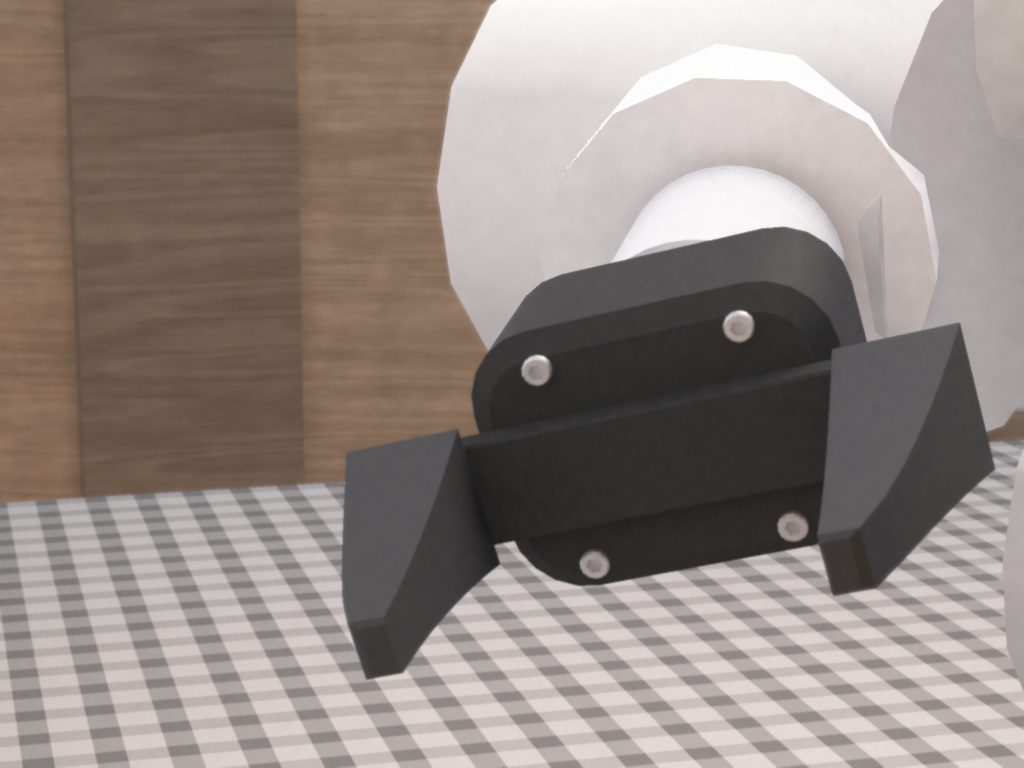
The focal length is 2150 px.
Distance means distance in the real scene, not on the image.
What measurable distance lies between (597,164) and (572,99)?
0.04 m

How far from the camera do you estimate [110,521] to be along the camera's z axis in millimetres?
1209

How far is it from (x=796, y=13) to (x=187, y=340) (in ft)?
9.13

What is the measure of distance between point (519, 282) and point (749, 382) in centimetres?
16.2

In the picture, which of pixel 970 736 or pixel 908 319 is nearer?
pixel 908 319

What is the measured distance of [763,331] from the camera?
34.1 cm

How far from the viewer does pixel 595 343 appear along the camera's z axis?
348 millimetres

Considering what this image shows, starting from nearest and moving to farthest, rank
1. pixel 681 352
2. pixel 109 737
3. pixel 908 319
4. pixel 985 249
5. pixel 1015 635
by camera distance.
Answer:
pixel 681 352 → pixel 908 319 → pixel 985 249 → pixel 1015 635 → pixel 109 737

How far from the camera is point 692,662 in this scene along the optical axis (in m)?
0.96

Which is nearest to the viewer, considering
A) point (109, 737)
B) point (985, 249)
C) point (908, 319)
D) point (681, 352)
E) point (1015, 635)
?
point (681, 352)

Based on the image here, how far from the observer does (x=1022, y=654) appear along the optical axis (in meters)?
0.55

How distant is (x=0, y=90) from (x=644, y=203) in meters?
2.87

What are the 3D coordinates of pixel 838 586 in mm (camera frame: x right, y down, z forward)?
(43, 27, 286)

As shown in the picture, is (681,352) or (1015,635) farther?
(1015,635)

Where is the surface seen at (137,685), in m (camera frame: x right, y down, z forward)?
(-0.162, 0.131, 0.933)

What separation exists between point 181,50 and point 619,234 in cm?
274.5

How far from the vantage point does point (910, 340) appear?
328 mm

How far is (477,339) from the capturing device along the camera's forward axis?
324.5 centimetres

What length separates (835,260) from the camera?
1.209 feet

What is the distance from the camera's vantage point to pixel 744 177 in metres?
0.43

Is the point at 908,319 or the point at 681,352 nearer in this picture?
the point at 681,352

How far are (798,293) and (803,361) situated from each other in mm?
11

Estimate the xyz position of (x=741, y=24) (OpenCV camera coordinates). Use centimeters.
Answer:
(5.0, -7.8, 46.7)
